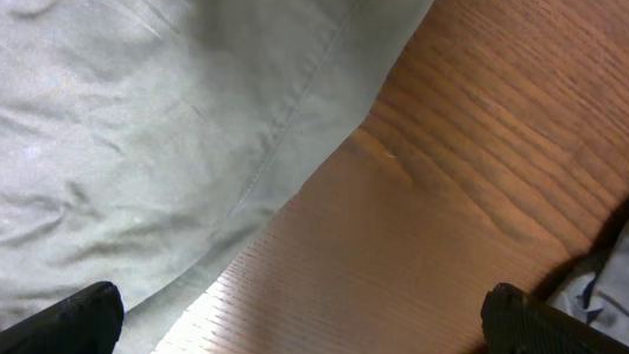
Prompt: When you look at this photo, can you tell me which of the two, pixel column 443, row 158 or pixel column 116, row 232, is positioned farther away from the camera that took it?
Response: pixel column 443, row 158

Prompt: Tell which is farther away: pixel column 207, row 131 or pixel column 163, row 328.
Response: pixel column 163, row 328

Prompt: How far does pixel column 596, row 103 lie from the point of view of this shot in inches?
Response: 10.2

Prompt: How far does the camera sit from pixel column 537, row 69 in inches?
Response: 9.6

Prompt: distance camera pixel column 139, row 32
Answer in inches.
Response: 6.4

